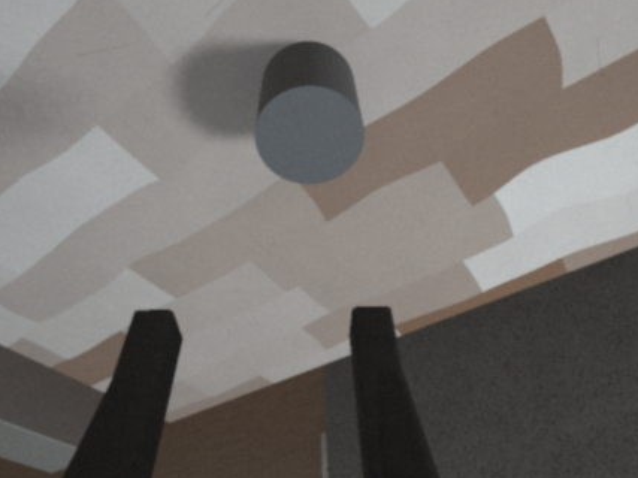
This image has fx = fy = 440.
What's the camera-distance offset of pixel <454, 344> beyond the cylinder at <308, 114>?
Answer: 0.490 m.
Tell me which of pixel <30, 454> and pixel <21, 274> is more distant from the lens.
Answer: Pixel <30, 454>.
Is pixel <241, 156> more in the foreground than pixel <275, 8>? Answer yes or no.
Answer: No.
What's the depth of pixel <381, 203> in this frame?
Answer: 0.249 m.
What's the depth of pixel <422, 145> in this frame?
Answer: 0.225 m.
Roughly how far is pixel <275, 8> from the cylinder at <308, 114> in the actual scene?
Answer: 0.050 m.
